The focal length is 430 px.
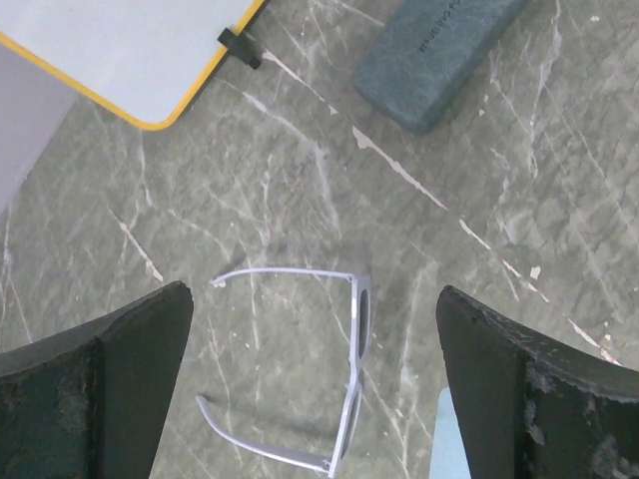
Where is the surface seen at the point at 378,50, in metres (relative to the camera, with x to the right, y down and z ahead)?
(0.043, -0.136, 0.309)

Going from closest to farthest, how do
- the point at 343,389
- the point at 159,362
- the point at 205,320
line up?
1. the point at 159,362
2. the point at 343,389
3. the point at 205,320

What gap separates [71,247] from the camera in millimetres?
465

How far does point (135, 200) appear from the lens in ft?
1.426

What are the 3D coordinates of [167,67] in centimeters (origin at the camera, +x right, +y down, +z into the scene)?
(-12.9, -14.6, 36.9)

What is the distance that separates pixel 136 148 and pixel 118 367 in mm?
384

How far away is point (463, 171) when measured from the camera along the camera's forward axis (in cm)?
31.7

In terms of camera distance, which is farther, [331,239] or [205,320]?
[205,320]

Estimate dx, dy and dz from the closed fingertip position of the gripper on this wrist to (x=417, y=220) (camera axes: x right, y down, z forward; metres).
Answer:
(0.078, -0.033, 0.179)

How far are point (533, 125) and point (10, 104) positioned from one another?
488mm

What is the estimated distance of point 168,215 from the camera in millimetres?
418

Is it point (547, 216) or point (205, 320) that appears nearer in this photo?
point (547, 216)

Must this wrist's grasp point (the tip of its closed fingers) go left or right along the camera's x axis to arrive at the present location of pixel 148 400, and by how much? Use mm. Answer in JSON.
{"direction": "left", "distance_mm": 43}

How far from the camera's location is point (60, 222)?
474 millimetres

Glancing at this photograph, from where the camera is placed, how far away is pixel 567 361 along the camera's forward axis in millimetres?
82

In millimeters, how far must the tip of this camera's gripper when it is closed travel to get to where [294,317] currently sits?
221

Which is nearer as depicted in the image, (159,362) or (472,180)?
(159,362)

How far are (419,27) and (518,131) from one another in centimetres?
10.1

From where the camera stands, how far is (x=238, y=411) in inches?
14.95

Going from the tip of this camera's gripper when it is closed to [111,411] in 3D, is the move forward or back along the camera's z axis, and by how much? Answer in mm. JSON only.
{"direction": "back", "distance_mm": 53}

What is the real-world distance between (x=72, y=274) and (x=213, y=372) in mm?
201

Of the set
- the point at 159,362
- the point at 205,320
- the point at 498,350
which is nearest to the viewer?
the point at 498,350

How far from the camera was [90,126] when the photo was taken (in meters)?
0.463

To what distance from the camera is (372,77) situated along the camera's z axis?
0.310m

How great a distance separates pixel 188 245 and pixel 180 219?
2.7cm

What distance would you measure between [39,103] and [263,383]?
1.225 ft

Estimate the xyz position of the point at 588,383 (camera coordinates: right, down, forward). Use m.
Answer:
(0.043, 0.023, 0.067)
